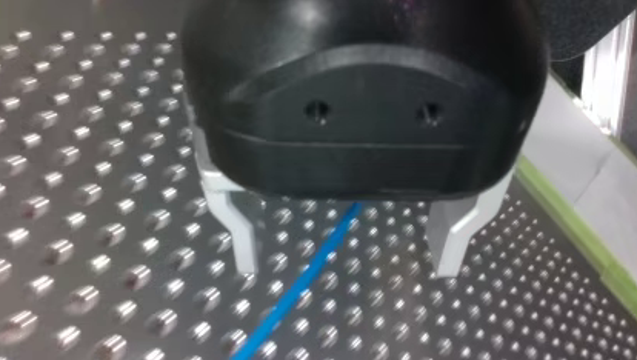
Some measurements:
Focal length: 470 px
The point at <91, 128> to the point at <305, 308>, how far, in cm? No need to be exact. 12
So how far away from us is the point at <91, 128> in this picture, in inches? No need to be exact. 8
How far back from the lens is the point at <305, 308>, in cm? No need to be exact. 20
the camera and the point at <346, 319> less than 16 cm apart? No.
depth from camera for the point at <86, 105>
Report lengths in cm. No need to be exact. 20
